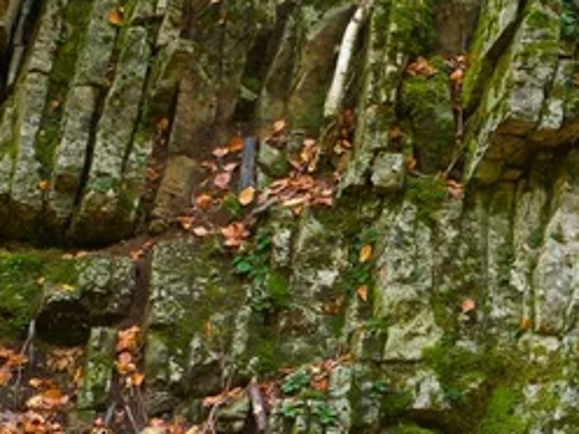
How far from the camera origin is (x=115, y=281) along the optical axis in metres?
11.1

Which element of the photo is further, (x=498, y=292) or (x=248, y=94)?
(x=248, y=94)

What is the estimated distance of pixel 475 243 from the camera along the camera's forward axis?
10535 millimetres

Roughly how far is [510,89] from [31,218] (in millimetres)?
3849

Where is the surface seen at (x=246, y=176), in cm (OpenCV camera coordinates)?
(-33, -32, 1165)

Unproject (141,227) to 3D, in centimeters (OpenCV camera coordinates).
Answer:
(-114, 8, 1162)

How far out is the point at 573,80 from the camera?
10.4m

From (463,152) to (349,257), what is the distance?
1.14m

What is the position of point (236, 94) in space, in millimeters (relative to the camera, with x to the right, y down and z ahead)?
(-426, -1002, 12242)

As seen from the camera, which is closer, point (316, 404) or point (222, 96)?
point (316, 404)

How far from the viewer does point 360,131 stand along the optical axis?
1119cm

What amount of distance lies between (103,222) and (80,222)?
178 mm

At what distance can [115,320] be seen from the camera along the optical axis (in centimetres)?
1108

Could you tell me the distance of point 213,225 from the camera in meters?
11.5

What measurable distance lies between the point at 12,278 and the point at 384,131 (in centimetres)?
300

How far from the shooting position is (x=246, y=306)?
426 inches

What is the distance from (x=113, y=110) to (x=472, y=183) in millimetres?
2996

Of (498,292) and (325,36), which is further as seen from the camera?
(325,36)

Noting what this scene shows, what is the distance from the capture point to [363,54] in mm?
11893

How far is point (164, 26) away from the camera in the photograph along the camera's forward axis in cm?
1218

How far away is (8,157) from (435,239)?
3569 mm
